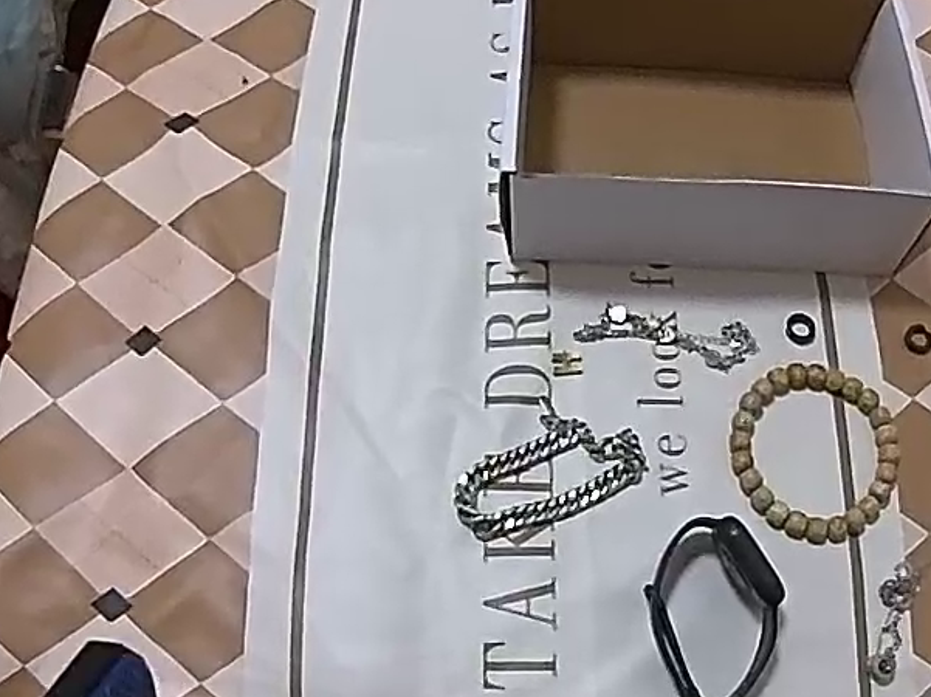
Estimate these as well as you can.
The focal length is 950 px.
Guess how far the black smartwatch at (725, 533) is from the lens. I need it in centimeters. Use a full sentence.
The range from the camera to the black smartwatch at (725, 533) is 35.6 centimeters.
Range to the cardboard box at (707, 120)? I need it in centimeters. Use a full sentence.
From where the picture was taken, the cardboard box at (707, 120) is about 44.8 centimeters away.
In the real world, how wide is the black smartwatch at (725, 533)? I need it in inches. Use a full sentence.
The width across the black smartwatch at (725, 533) works out to 2.1 inches.
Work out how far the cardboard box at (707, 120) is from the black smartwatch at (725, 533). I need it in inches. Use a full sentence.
A straight line from the cardboard box at (707, 120) to the black smartwatch at (725, 533) would be 8.1 inches long.
